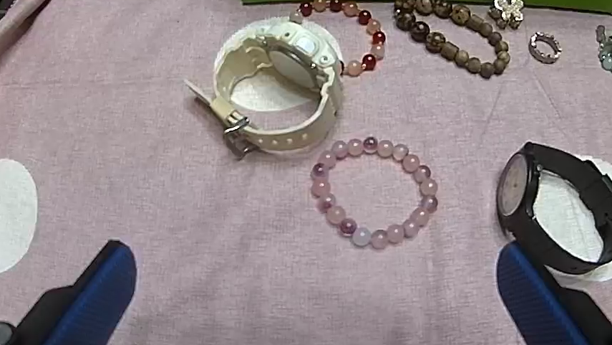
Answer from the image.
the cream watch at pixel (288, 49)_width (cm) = 6
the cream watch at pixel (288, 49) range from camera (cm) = 21
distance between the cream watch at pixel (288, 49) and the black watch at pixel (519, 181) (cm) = 12
